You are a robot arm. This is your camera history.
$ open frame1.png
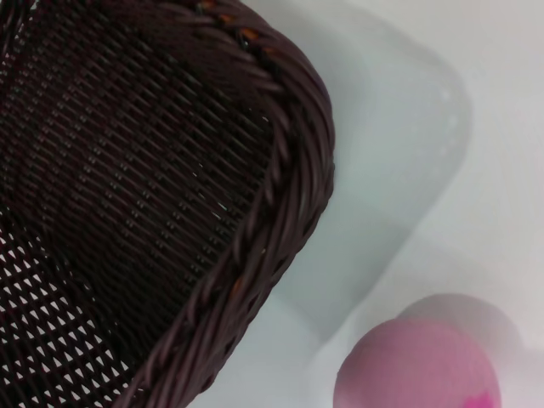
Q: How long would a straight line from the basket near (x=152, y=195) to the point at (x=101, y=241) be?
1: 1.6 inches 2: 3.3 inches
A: 1
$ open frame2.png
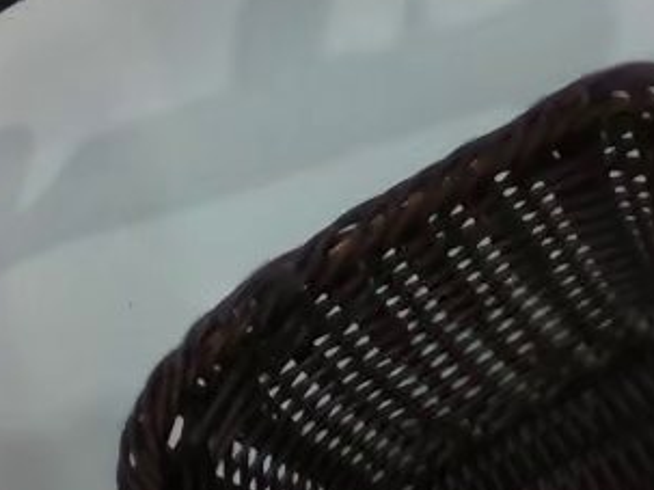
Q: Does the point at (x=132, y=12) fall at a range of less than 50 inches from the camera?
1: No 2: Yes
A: 2
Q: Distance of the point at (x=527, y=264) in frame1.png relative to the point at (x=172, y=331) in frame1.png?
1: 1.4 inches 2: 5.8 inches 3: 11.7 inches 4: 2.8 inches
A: 2
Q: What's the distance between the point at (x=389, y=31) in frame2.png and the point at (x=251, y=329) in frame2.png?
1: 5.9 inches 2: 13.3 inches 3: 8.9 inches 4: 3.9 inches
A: 3
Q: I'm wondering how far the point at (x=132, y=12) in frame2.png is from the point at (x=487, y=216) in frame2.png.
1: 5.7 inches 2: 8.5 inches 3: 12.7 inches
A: 3
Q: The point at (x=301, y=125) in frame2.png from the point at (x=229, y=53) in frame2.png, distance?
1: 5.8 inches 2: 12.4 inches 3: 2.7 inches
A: 3
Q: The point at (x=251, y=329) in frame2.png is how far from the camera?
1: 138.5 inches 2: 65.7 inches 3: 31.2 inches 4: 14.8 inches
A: 4
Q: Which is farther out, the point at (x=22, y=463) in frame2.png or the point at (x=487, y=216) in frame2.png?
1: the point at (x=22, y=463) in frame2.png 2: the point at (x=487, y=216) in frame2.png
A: 1
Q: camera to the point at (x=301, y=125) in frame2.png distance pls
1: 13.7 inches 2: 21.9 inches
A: 2
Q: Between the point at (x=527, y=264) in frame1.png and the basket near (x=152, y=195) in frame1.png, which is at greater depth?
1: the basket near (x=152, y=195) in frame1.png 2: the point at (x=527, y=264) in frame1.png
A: 1
